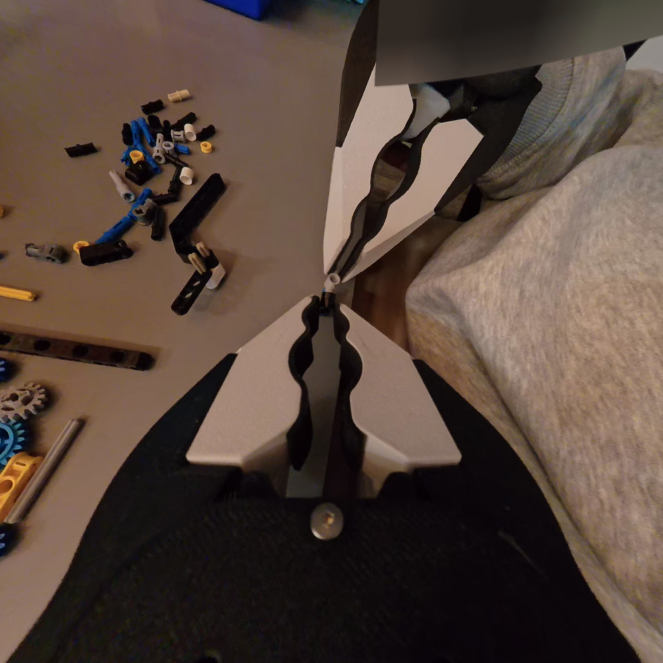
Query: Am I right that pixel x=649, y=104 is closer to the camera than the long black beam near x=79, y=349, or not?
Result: no
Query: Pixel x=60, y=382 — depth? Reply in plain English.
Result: It's about 0.130 m away.
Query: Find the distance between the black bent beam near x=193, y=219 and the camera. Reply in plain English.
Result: The black bent beam near x=193, y=219 sits about 0.173 m away.
